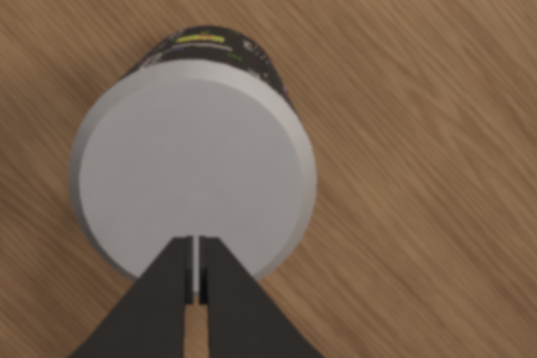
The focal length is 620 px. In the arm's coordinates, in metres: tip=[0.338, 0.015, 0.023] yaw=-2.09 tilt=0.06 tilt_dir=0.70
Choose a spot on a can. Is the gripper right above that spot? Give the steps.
Can: at (195, 157)
Where the gripper would land: (202, 205)
Error right in the image ≈ -0.002 m
Error up in the image ≈ 0.013 m
Image right, in the arm's axes = (cos(yaw), sin(yaw)) = (cos(-2.09), sin(-2.09)) = (-0.496, -0.868)
Image up, in the arm's axes = (-sin(yaw), cos(yaw)) = (0.868, -0.496)
Move = error right × image right + error up × image up = -0.002 × (-0.496, -0.868) + 0.013 × (0.868, -0.496) = (0.012, -0.005) m
New position = tip + move = (0.338, 0.015) + (0.012, -0.005) = (0.350, 0.010) m
Length of the move = √(0.012² + (-0.005)²) = 0.013 m
Lined up (within 0.02 m)? 0.013 < 0.02, so yes
